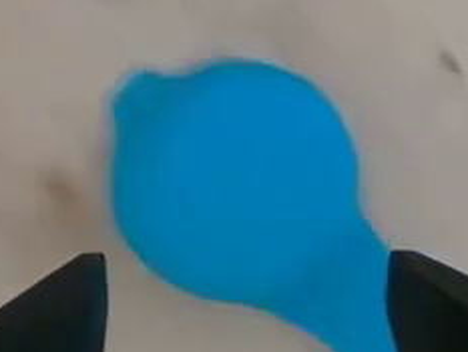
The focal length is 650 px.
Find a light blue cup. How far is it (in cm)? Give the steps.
Position in the image: (238, 194)
Edge pixels: (238, 302), (338, 114)
Span in pixels = √((338 - 238)² + (302 - 114)²) = 213 px
True span ≈ 5.4 cm
Depth = focal length × true span / span in pixels = 650 × 5.4 / 213 = 16.5 cm
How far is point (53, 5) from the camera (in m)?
0.197
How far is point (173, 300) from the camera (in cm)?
20.0
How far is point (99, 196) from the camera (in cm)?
19.8
